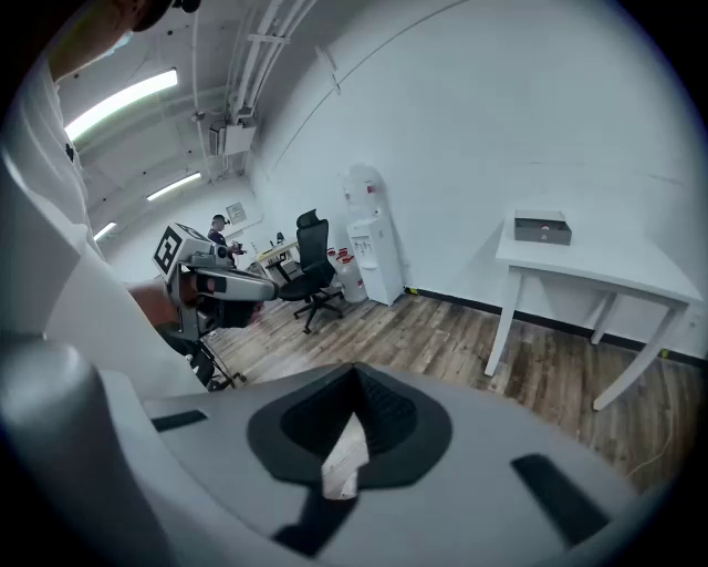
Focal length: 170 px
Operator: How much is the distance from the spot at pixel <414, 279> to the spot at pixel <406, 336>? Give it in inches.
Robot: It comes to 21.4 inches.
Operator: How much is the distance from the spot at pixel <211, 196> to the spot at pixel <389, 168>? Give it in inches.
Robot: It comes to 164.6 inches.
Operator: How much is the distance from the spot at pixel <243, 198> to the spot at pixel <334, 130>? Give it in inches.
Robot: It comes to 135.2 inches.
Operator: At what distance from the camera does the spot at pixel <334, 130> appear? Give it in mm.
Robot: Somewhere near 1192 millimeters.
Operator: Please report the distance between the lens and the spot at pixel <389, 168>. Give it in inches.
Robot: 43.1 inches.
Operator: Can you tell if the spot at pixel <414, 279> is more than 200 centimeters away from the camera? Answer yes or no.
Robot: No.
